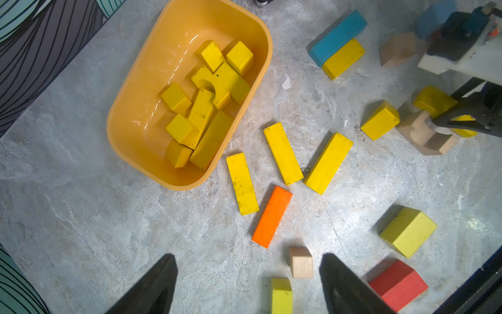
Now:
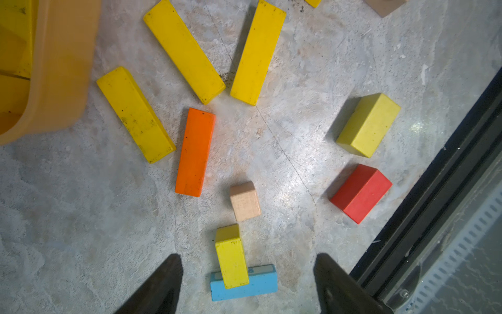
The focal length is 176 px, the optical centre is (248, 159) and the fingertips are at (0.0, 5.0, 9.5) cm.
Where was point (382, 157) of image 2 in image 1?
[420, 260]
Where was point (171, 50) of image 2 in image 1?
[274, 149]
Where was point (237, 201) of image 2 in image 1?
[297, 261]
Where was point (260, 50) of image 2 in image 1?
[332, 161]
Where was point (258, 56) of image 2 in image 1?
[329, 164]
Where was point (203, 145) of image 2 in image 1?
[279, 212]
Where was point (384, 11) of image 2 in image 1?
[426, 152]
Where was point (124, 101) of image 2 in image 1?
[238, 172]
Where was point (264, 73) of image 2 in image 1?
[332, 175]
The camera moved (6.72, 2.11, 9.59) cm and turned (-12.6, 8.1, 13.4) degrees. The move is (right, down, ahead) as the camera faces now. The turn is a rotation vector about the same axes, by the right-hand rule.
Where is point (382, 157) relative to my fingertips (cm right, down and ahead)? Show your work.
In image 1: (420, 260)
Lens distortion: small, but non-square pixels can throw off triangulation
Depth: about 22.6 cm
Right of the camera: about 17.3 cm
Down from the camera: about -0.1 cm
Offset = (right, down, depth) - fingertips = (17.3, -0.1, 22.6) - (0.0, 5.0, 9.5) = (17.3, -5.1, 13.1) cm
Would closing now pinch that exact spot? no
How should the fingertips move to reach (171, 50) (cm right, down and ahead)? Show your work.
In image 1: (274, 149)
Lens distortion: small
With the camera's turn undone = (274, 149) rotated by (12.6, -8.1, -13.4) degrees = (242, 107)
Parallax in x = 242 - 171 = 71 px
Pixels from centre = 242 - 248 = -6 px
Depth = (focal length * move right - pixels from centre * move ahead) / parallax = (176 * 6.72 - (-6) * 9.59) / 71 = (1182.72 - (-57.54)) / 71 = 1240.26 / 71 = 17.5 cm
Right of the camera: about -7.6 cm
Down from the camera: about -10.1 cm
Offset = (right, down, depth) - fingertips = (-7.6, -10.1, 17.5) - (0.0, 5.0, 9.5) = (-7.6, -15.1, 8.0) cm
Would closing now pinch that exact spot? no
